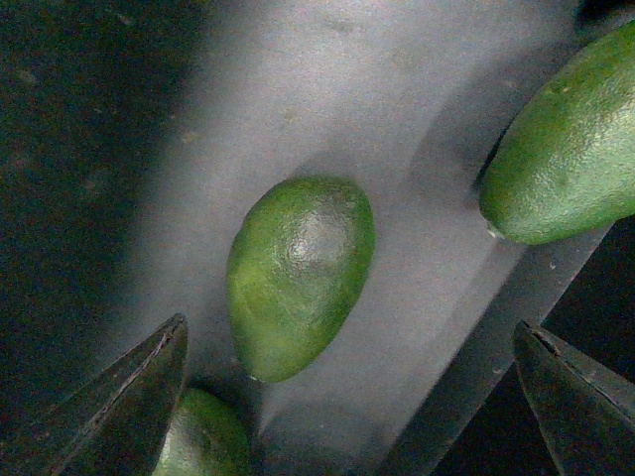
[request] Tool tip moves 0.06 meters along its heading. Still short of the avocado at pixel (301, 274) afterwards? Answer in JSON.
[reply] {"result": false}
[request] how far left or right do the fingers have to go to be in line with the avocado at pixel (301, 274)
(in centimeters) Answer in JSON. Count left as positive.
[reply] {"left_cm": 1.4}
